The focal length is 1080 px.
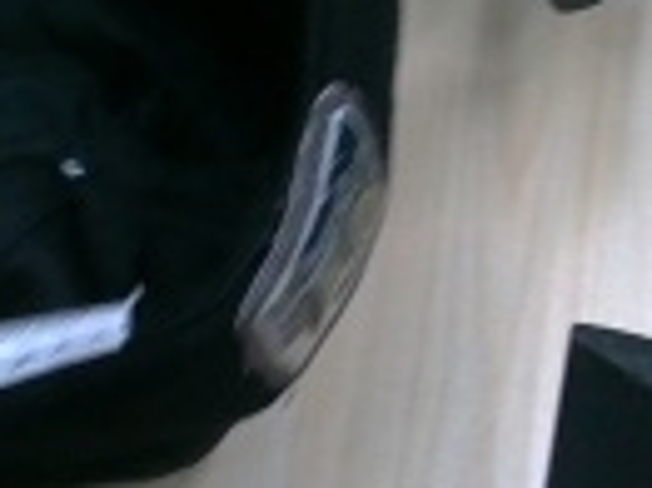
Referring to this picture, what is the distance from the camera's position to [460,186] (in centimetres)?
26.3

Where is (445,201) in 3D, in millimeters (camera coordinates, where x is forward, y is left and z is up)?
(260, -26, 9)

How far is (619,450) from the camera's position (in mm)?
97

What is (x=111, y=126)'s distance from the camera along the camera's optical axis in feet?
0.748

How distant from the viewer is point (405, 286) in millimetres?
246

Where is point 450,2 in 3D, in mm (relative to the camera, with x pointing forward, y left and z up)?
(298, -30, 62)

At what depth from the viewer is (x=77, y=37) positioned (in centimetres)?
22.9

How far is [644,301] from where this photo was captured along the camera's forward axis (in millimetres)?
249

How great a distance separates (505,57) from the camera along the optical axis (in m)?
0.288

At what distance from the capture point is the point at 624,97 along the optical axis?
283mm

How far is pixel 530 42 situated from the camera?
0.957 ft
